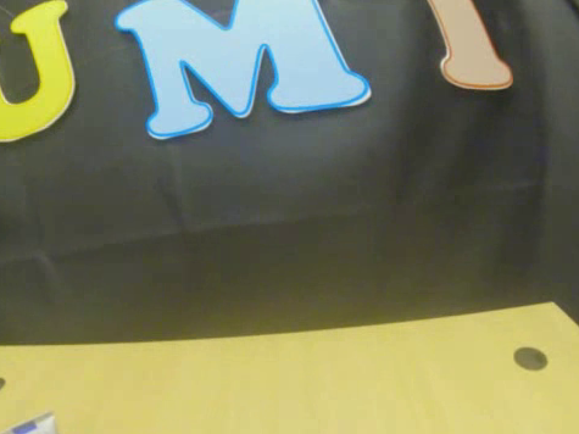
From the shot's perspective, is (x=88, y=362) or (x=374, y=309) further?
(x=374, y=309)

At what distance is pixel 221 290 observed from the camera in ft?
2.091

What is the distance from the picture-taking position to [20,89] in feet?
1.995

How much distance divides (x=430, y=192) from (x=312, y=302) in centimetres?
27.9

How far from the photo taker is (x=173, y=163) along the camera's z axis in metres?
0.616

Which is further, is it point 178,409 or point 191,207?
point 191,207

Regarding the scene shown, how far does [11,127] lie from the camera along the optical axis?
2.013 ft

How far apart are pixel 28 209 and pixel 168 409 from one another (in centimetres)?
51.4

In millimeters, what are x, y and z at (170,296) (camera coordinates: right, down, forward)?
(-207, 157, 645)

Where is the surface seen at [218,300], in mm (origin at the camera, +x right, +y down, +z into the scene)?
(-118, 160, 641)

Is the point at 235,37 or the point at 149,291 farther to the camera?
the point at 149,291

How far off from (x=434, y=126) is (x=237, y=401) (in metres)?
0.523

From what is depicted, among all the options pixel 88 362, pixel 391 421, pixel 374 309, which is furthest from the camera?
pixel 374 309

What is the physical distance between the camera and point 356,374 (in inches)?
17.96

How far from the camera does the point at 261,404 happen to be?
0.408 metres

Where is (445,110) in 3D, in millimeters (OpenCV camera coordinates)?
(253, -196, 562)

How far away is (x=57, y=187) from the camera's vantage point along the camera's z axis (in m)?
0.626

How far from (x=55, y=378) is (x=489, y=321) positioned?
27.50 inches

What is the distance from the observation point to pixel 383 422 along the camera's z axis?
1.193 feet

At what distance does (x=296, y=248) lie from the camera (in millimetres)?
616

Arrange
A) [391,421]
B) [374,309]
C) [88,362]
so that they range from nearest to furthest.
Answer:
[391,421] → [88,362] → [374,309]

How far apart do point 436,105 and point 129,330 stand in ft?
2.299

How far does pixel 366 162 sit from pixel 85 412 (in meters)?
0.560
